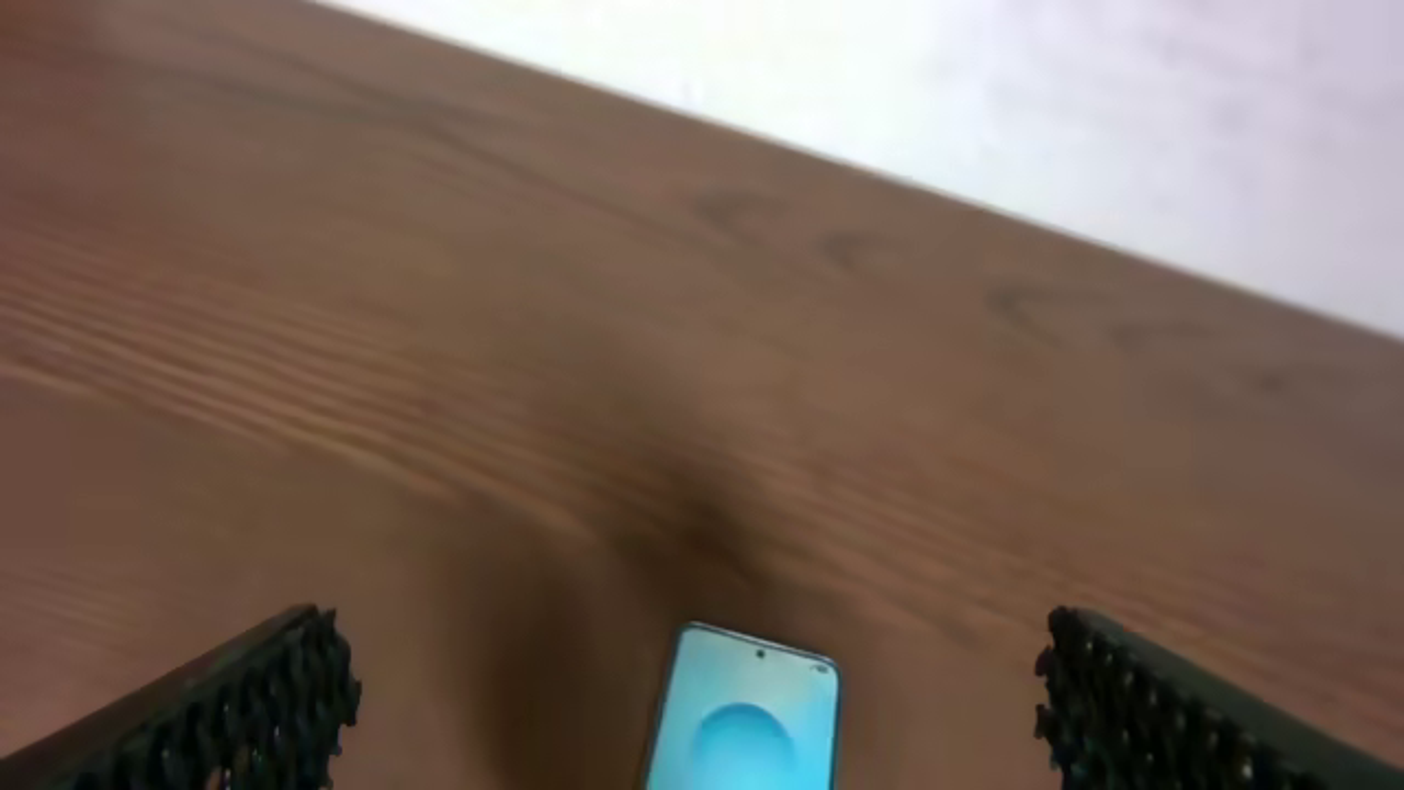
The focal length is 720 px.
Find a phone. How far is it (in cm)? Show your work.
Position in the image: (749, 712)
Edges: (662, 705), (837, 719)
Size in the image = sqrt((837 - 662)^2 + (719 - 705)^2) = 176 px
Actual size ≈ 6.8 cm
Depth = focal length * actual size / size in the image = 720 * 6.8 / 176 = 27.8 cm
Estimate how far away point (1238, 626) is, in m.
0.350
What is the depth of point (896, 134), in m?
0.507
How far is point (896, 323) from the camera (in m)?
0.433
